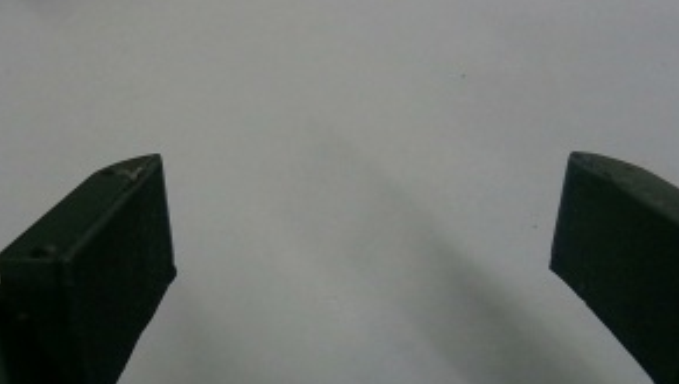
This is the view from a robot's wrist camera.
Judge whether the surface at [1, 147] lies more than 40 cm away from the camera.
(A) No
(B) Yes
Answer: A
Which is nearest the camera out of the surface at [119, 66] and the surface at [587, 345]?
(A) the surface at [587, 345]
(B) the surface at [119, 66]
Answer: A
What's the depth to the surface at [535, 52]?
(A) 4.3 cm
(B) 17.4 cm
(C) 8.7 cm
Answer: B
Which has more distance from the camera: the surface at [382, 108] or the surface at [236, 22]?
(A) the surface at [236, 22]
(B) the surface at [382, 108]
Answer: A
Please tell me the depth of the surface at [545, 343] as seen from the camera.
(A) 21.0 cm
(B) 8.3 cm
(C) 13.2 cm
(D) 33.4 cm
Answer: C
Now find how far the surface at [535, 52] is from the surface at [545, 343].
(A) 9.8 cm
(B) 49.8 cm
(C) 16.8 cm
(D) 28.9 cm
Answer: A
